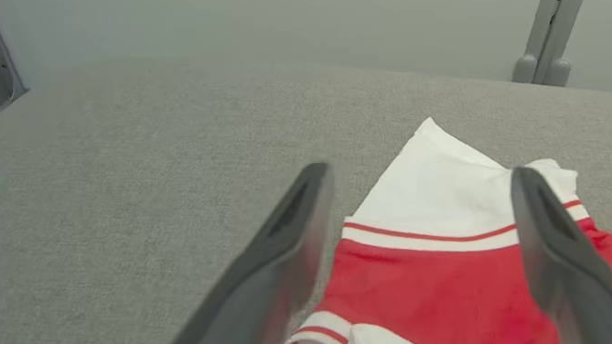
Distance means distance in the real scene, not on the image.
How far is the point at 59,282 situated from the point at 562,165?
13.97 inches

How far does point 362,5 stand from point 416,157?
0.535 m

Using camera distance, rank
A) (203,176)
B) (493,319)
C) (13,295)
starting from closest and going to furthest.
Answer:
(493,319) → (13,295) → (203,176)

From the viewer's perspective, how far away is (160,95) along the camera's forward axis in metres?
0.436

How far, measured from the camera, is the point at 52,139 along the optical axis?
1.297 feet

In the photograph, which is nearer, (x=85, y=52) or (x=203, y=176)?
(x=203, y=176)

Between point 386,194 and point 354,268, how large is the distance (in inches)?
2.48

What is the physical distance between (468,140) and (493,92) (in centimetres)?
11.0

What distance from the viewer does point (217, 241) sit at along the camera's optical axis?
0.298m

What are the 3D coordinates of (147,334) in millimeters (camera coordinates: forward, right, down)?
(258, -81, 85)

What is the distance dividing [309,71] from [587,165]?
28.5 centimetres

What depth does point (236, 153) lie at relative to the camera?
0.361 metres

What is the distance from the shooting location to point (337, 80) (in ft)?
1.485

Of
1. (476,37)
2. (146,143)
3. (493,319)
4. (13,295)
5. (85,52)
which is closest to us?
(493,319)

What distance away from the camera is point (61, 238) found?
12.29 inches

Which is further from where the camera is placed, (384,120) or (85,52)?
(85,52)

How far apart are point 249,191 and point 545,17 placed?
68.3 cm

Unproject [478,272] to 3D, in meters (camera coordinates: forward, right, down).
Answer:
(0.255, 0.102, 0.061)

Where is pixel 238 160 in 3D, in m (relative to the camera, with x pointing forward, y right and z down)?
(0.354, -0.049, -0.009)

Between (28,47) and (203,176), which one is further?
(28,47)

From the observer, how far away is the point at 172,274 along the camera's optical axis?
28.3 centimetres

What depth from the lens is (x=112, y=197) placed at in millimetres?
335

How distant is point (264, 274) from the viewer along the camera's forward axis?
0.079 m
